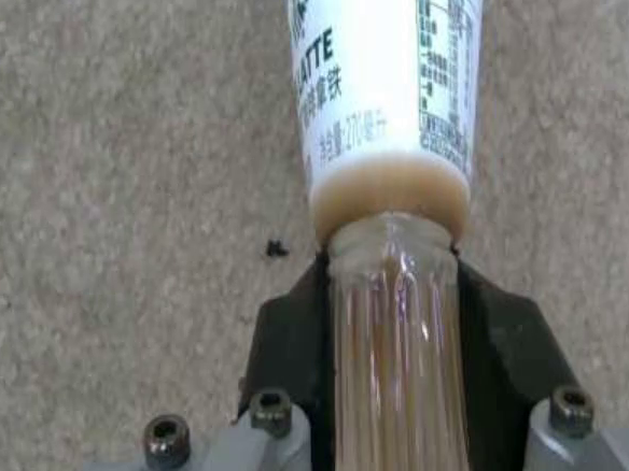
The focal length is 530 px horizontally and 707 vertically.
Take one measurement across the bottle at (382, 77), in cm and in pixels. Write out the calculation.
Actual size ≈ 4.4 cm
Edges: (293, 77), (477, 77)
Size in pixels = 477 - 293 = 184 px
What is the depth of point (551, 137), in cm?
17.0
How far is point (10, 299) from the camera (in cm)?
15.6
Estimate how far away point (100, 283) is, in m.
0.158
